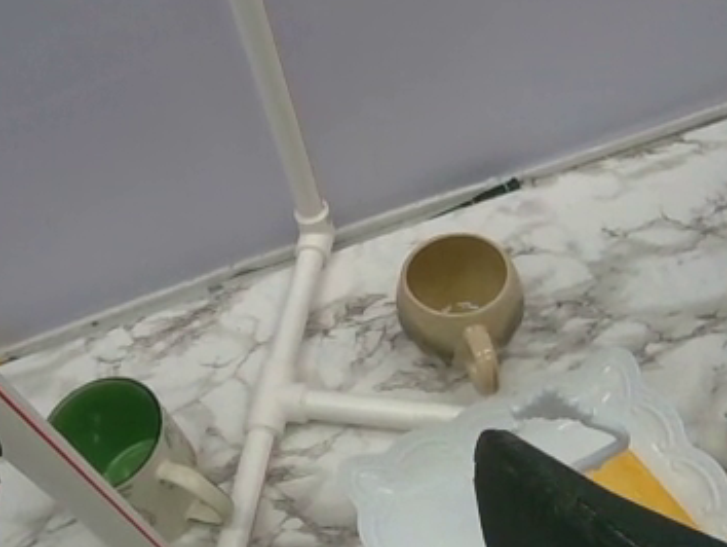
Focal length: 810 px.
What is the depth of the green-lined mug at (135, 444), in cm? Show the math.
Actual span ≈ 15.1 cm
Endpoints: (80, 387), (212, 523)
Span in the image = √((212 − 80)² + (523 − 387)²) = 190 px
Distance from the camera = focal length × actual span ÷ span in the image = 810 × 15.1 ÷ 190 = 64.4 cm
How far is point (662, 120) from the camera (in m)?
0.782
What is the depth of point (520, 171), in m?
0.798
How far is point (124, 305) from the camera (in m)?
0.833
